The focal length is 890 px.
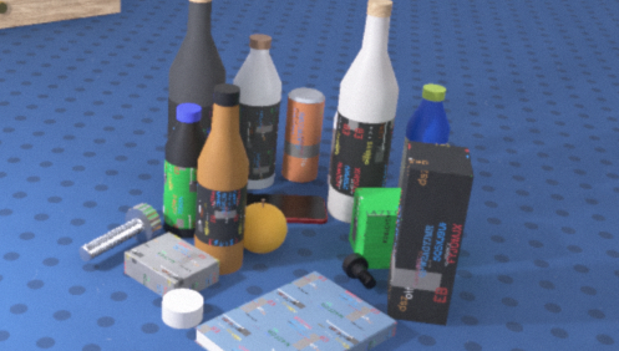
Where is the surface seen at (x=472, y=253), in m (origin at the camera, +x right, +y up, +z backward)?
(0.212, -0.101, -1.182)

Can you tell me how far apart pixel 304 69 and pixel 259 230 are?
72.8cm

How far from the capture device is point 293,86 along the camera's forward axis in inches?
65.88

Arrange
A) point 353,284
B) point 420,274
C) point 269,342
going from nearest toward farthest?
point 269,342 → point 420,274 → point 353,284

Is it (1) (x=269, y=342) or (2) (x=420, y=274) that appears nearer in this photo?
(1) (x=269, y=342)

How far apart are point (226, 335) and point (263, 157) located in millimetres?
378

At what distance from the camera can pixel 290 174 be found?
4.291 ft

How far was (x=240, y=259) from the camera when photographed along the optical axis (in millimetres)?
1092

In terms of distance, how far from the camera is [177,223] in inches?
44.74

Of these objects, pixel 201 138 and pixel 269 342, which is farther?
pixel 201 138

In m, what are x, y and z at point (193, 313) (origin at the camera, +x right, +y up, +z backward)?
(-0.127, -0.151, -0.972)

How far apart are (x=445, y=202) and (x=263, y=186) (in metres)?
0.391

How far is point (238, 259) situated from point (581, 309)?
41.2 centimetres

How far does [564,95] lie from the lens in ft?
5.756

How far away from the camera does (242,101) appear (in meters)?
1.230

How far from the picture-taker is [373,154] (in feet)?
3.868

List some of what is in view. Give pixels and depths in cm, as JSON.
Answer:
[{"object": "can", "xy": [303, 135], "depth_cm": 127.6}, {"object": "bottle", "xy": [259, 111], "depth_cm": 123.1}, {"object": "bolt", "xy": [359, 270], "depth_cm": 107.7}]

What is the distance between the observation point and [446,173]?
0.945 m
